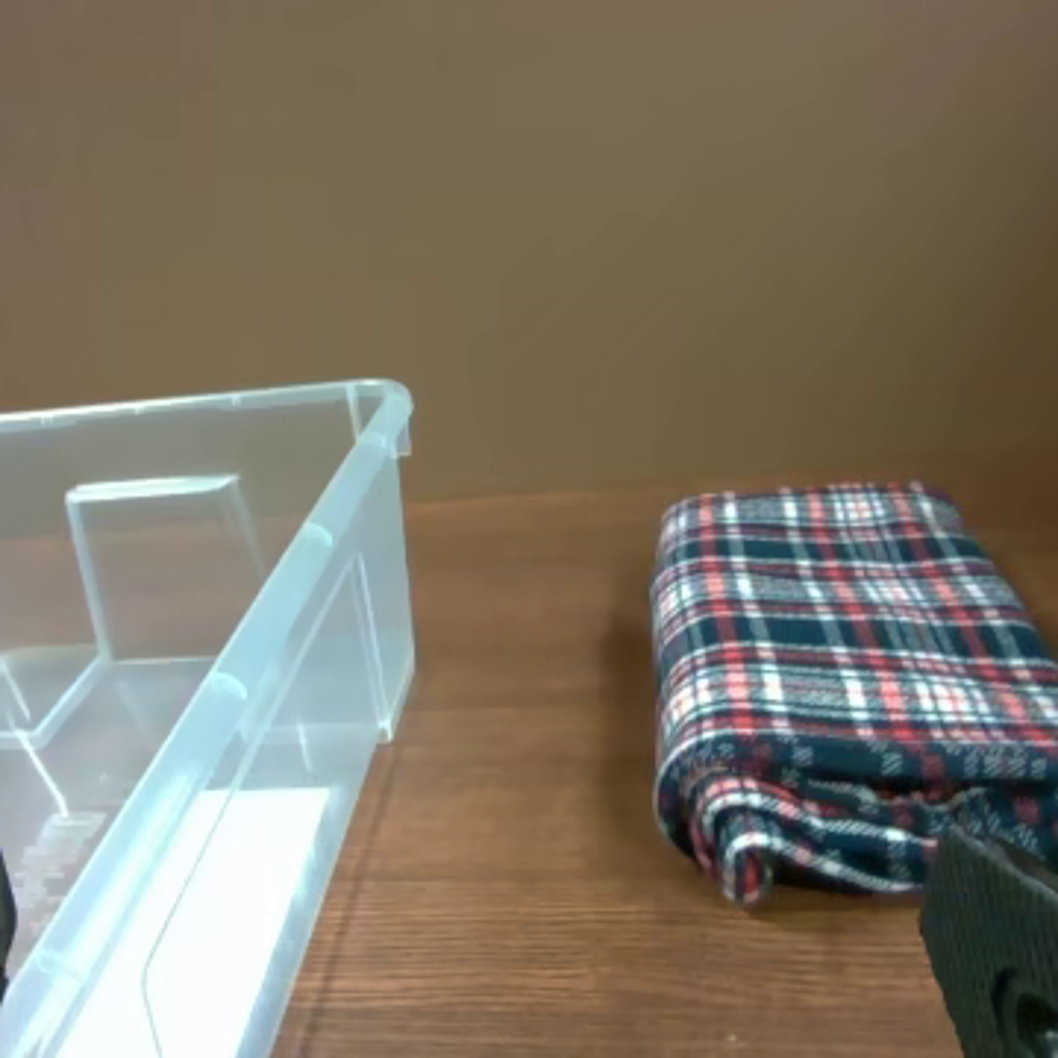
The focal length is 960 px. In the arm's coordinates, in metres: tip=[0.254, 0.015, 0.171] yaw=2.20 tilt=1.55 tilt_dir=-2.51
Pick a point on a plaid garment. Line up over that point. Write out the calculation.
Plaid garment: pixel (871, 662)
Spot straight below the gripper: below the picture
Offset right in the picture ~ 0.121 m
Offset up in the picture ~ 0.219 m
Picture right, in the arm's axes = (cos(yaw), sin(yaw)) = (cos(2.20), sin(2.20)) = (-0.589, 0.808)
Picture up, in the arm's axes = (-sin(yaw), cos(yaw)) = (-0.808, -0.589)
Move = offset right * picture right + offset up * picture up = 0.121 * (-0.589, 0.808) + 0.219 * (-0.808, -0.589) = (-0.248, -0.031) m
New position = tip + move = (0.254, 0.015) + (-0.248, -0.031) = (0.006, -0.016) m
Distance to move = sqrt((-0.248)**2 + (-0.031)**2) = 0.250 m
Lined up before the move (within 0.02 m)? 0.250 >= 0.02, so no
